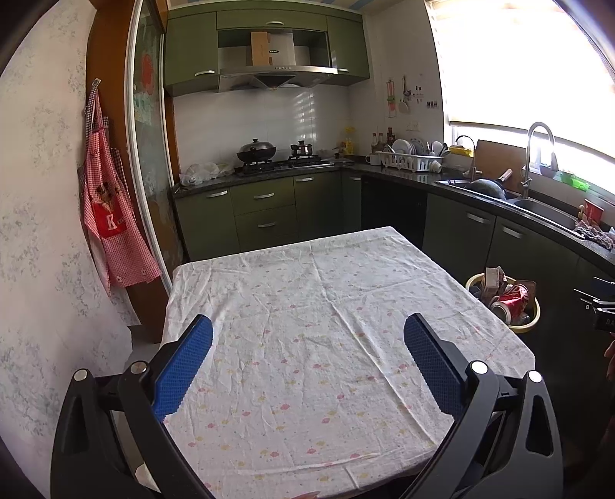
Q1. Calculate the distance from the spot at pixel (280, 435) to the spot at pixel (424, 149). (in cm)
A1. Roughly 182.6 centimetres in a straight line.

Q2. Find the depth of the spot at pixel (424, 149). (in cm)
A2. The camera is 146.6 centimetres from the spot at pixel (424, 149).

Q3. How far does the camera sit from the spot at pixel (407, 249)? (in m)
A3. Roughly 0.583 metres.

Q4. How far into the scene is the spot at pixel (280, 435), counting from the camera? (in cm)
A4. Close to 21.2 centimetres.

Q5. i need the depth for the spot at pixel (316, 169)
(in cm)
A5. Depth: 169.9 centimetres.

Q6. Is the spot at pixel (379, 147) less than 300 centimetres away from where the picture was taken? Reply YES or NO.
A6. YES

